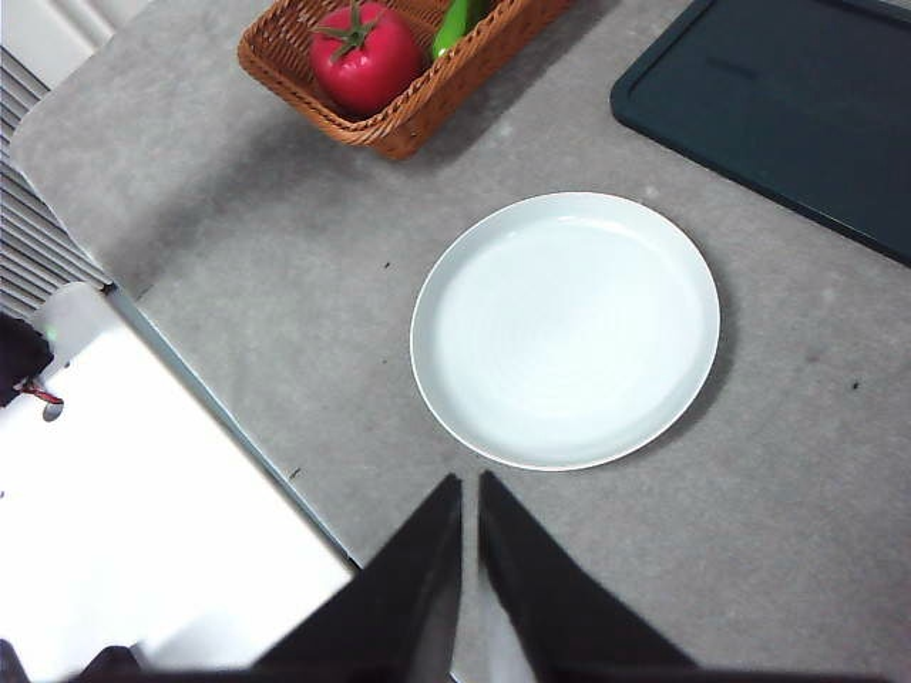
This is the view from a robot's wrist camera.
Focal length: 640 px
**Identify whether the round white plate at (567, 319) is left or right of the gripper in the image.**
right

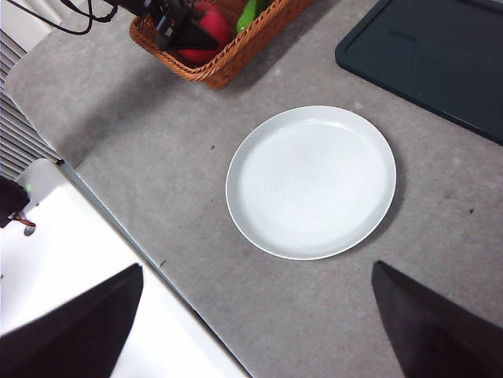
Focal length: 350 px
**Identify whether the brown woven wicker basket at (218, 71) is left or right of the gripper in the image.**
left

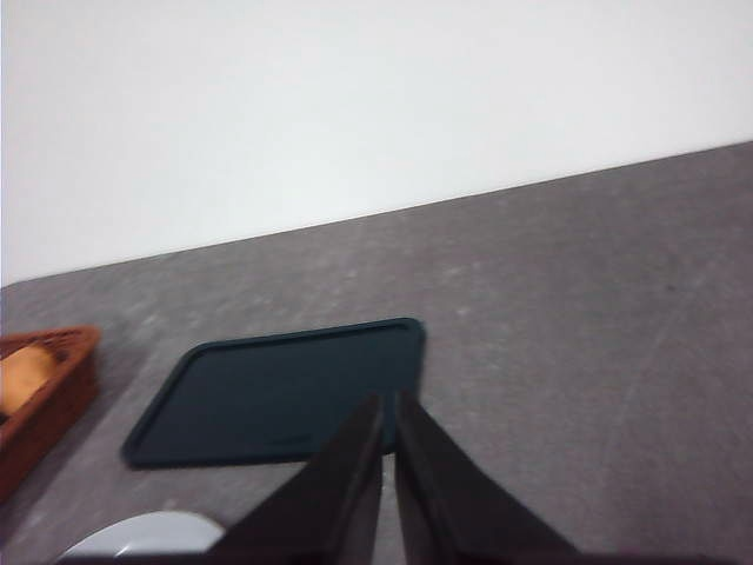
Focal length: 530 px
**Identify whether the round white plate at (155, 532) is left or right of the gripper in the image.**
left

